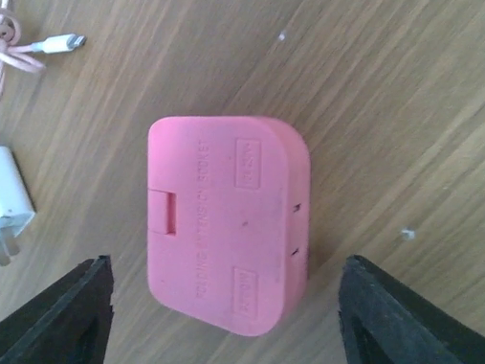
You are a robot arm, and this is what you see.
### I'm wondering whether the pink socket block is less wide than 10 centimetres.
Yes

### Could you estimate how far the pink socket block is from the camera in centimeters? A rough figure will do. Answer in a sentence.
The range from the camera to the pink socket block is 11 centimetres.

